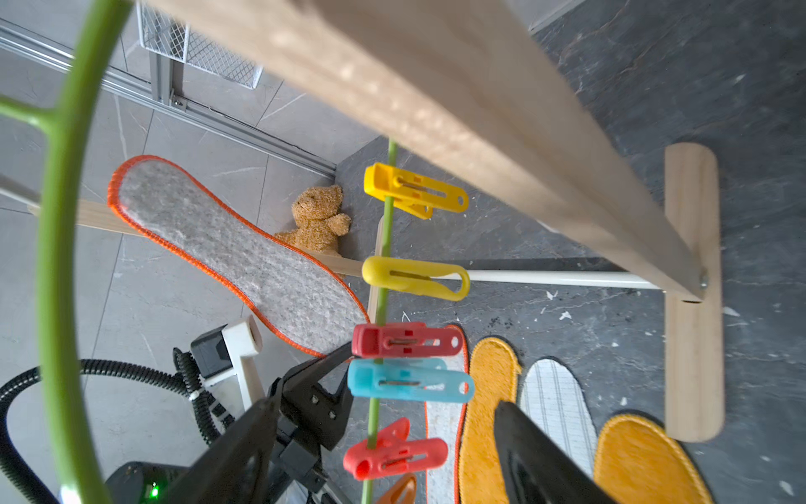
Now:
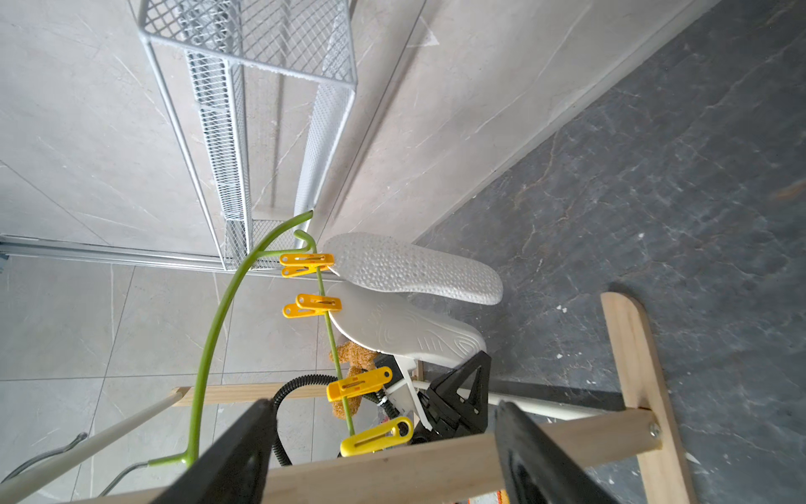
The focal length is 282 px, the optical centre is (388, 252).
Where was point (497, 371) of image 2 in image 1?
[489, 251]
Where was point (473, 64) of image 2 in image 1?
out of view
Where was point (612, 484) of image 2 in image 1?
[615, 347]
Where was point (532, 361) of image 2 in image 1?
[540, 235]
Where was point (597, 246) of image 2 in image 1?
[669, 98]
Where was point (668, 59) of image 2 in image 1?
out of view
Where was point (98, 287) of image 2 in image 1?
out of view
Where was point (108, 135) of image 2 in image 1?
out of view
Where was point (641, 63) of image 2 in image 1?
out of view
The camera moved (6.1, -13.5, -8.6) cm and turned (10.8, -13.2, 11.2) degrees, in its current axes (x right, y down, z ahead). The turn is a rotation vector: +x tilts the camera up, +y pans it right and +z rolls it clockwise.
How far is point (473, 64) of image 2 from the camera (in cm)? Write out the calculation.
Same point in image 1: out of view, so can't triangulate
Depth ~ 31.8 cm
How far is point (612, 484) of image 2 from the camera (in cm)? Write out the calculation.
Same point in image 1: (615, 347)
Lens distortion: small, but non-square pixels can throw off triangulation
Depth ~ 27.6 cm
